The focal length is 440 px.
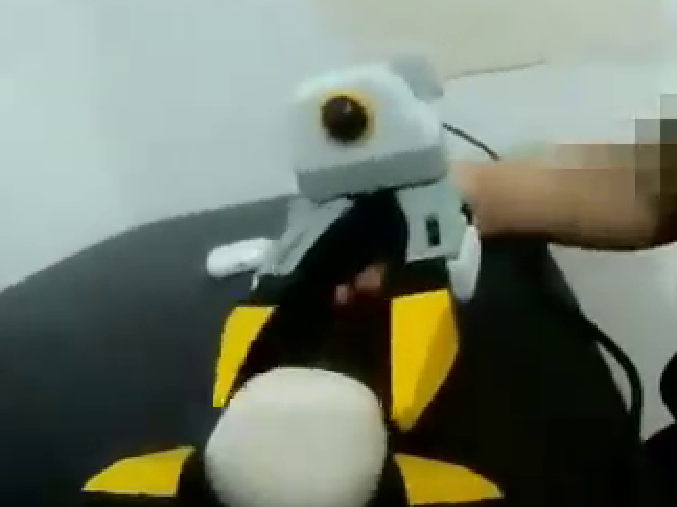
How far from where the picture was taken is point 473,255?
0.183 m

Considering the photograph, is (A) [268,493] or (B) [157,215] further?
(B) [157,215]

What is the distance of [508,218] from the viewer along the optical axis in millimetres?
294

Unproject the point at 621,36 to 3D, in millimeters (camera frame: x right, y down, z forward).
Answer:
(495, -366, 577)

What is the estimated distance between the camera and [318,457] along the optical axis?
102 mm

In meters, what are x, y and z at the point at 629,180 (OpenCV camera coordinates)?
(0.214, -0.052, 0.269)

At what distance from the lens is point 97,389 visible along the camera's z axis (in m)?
0.212

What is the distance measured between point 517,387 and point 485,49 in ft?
2.122

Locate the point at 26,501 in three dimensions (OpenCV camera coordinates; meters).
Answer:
(-0.122, 0.101, 0.123)

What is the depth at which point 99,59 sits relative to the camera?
30.12 inches

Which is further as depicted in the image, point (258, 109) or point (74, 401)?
point (258, 109)

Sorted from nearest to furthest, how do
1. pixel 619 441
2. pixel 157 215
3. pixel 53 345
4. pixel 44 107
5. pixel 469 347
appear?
pixel 619 441 → pixel 469 347 → pixel 53 345 → pixel 44 107 → pixel 157 215

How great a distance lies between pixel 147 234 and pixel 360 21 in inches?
20.13

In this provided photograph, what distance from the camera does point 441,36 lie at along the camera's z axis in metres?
0.656

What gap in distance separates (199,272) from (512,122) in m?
0.552

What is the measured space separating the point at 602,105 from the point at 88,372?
79.4cm

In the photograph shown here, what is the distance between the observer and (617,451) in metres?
0.114

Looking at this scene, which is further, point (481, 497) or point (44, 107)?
point (44, 107)

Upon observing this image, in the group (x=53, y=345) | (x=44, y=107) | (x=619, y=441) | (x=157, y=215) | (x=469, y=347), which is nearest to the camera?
(x=619, y=441)

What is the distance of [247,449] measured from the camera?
10.3 centimetres

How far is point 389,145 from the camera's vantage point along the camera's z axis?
8.32 inches

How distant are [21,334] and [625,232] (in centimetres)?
50.8

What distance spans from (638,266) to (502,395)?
720mm
